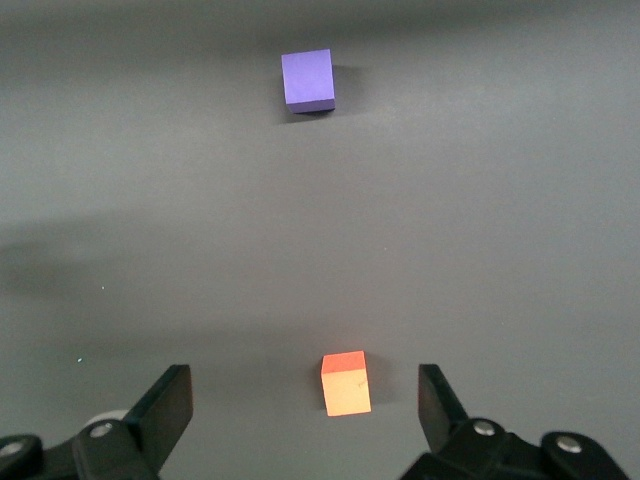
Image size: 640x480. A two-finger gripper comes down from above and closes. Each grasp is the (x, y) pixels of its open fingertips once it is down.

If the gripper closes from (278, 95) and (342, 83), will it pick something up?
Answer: Yes

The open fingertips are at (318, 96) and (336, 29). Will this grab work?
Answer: No

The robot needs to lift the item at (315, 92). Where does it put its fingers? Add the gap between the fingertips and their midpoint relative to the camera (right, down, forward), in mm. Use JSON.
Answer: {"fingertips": [[279, 88], [340, 80]], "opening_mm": 81, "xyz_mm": [-16, -207, 508]}

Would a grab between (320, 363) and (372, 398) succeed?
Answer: Yes

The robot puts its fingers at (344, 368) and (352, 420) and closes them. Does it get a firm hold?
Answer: No

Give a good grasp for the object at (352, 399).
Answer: [[318, 384], [374, 378]]

